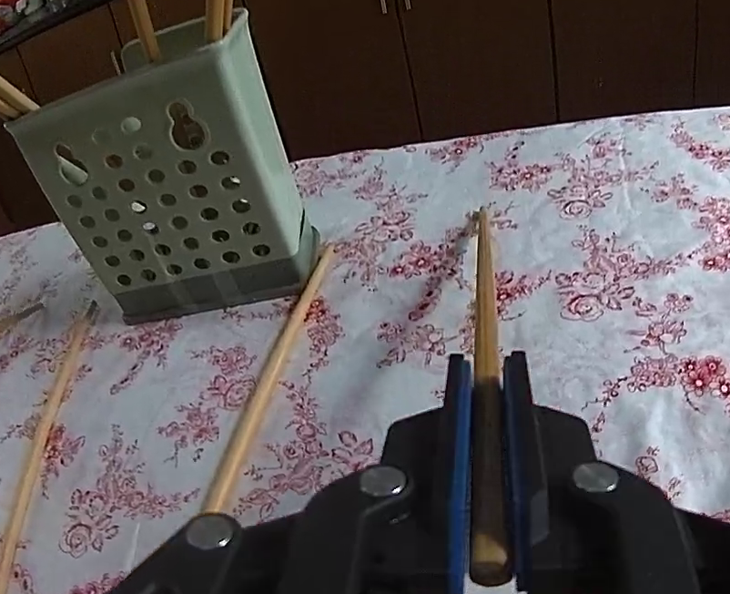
1. For this image, determine the depth of the spot at (86, 445). I need it in centimeters. Digits only.
26.2
2. Answer this for the image: the spot at (373, 40) closer to the camera than the spot at (271, 495)? Write 1 for yes and 0 for no.
0
3. What's the distance to the spot at (565, 29) from the camera position, in centimeters? Digits only.
122.9
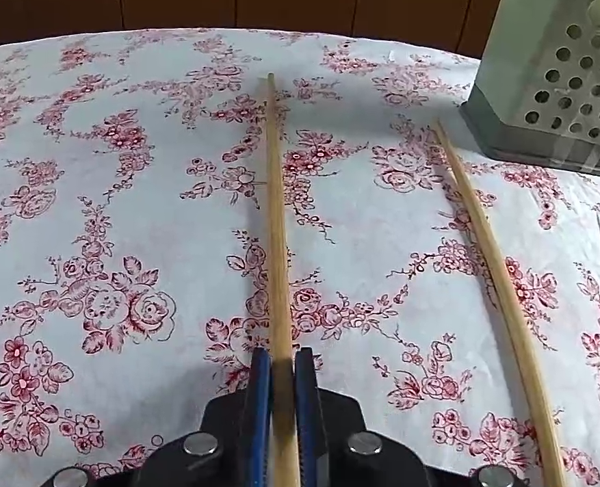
4. For this image, determine the depth of the spot at (156, 49). I need it in centimeters. Digits only.
26.4
5. Answer this for the image: the spot at (174, 20) closer to the camera than the spot at (50, 449)? Write 1 for yes and 0 for no.
0
6. What's the distance to the spot at (249, 329) from the camera position, in centimeters? Digits only.
13.7
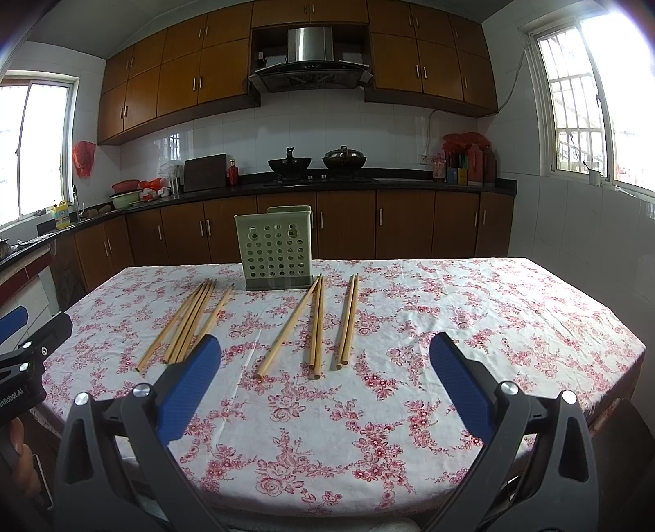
7. For this image, determine the depth of the spot at (487, 181). I need it in centimeters. Digits only.
167.8
8. Answer this for the image: the spot at (432, 331) closer to the camera than the spot at (208, 251)? Write 1 for yes and 0 for no.
1
9. What's the distance to the spot at (171, 370) from the camera position, in centimeters? Digits only.
7.5
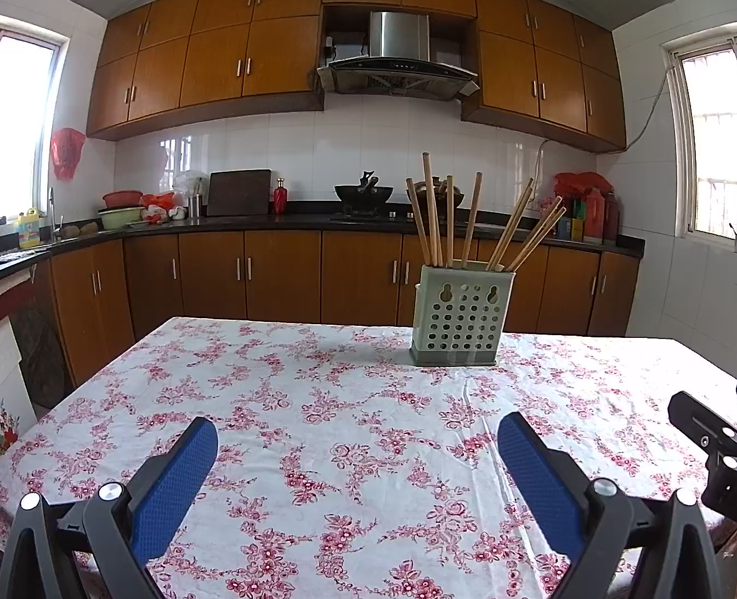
10. For this image, determine the depth of the spot at (124, 439). I need it in centimeters. Digits only.
24.9
11. Answer this for the image: the spot at (312, 56) closer to the camera than the spot at (504, 194)? Write 1 for yes and 0 for no.
1
12. What's the distance to the spot at (102, 137) from the camera position, in centimeters? Digits only.
164.5
